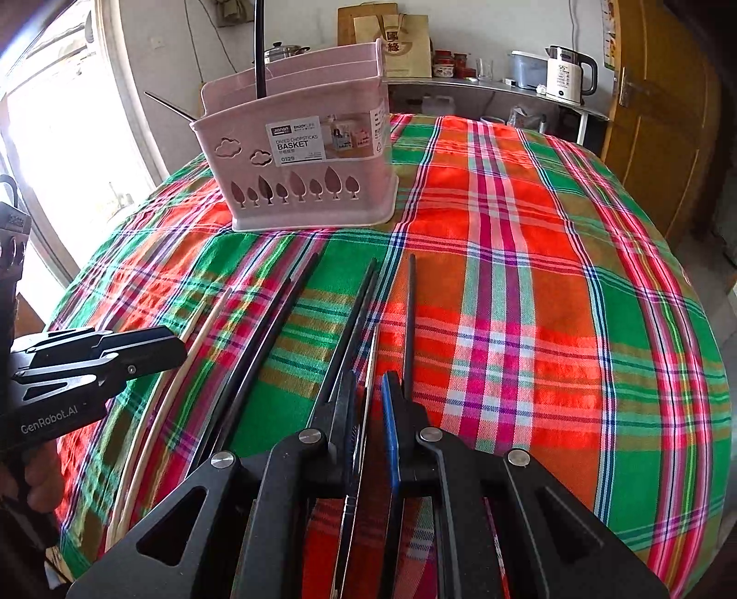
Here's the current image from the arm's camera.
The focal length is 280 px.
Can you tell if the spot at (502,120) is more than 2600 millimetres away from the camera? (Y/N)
N
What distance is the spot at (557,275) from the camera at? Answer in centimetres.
15.3 centimetres
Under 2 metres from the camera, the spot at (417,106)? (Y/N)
Y
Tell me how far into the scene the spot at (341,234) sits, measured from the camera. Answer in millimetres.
200 millimetres
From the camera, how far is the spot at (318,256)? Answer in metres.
0.190 metres
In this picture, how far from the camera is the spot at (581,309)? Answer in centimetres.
13.5 centimetres
